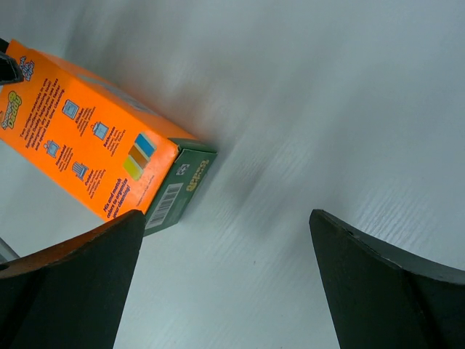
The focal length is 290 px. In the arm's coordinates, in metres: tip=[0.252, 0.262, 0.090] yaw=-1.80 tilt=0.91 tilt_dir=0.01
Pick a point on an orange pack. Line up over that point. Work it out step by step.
Orange pack: pixel (118, 156)
Going straight down, the gripper lands at: (254, 203)
Offset right in the image ≈ -0.073 m
Offset up in the image ≈ 0.032 m
Image right, in the arm's axes = (cos(yaw), sin(yaw)) = (cos(-1.80), sin(-1.80)) = (-0.227, -0.974)
Image up, in the arm's axes = (-sin(yaw), cos(yaw)) = (0.974, -0.227)
Move = offset right × image right + offset up × image up = -0.073 × (-0.227, -0.974) + 0.032 × (0.974, -0.227) = (0.048, 0.064) m
Target = tip + move = (0.252, 0.262) + (0.048, 0.064) = (0.300, 0.326) m
Length of the move = √(0.048² + 0.064²) = 0.080 m
Already lined up (within 0.02 m)? 0.080 ≥ 0.02, so no
